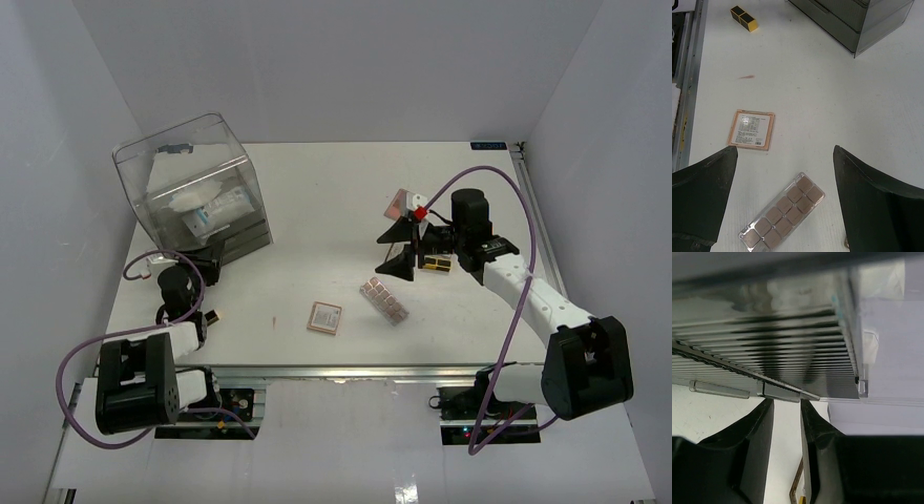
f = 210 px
Relative to the jaws, the side-to-side position of the flat pink palette at pixel (x=751, y=129) is 67 mm to the left.
In camera coordinates, the pink multi-pan strip at pixel (x=783, y=212) has a depth of 296 mm.
With respect to the gripper tips, the lateral displacement of the pink multi-pan strip at pixel (x=783, y=212) is 9 mm to the left.
The along-axis distance from the fingertips to the flat pink palette at pixel (x=751, y=129) works out to 142 mm.
